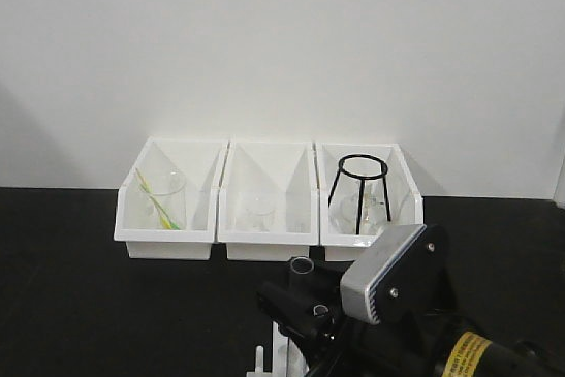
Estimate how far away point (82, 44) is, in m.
0.90
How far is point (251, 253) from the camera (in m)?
0.81
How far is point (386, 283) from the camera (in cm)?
27.9
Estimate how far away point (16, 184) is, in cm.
102.0
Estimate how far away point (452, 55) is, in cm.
88.4
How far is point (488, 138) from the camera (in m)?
0.94
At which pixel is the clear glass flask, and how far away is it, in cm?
(373, 208), 86.1 cm
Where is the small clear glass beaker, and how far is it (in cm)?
(260, 211), 92.7 cm
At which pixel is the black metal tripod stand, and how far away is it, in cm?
(375, 175), 94.7 cm
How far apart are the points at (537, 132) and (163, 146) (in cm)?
68.9
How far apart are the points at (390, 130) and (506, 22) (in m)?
0.26
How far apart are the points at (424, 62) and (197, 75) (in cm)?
39.9
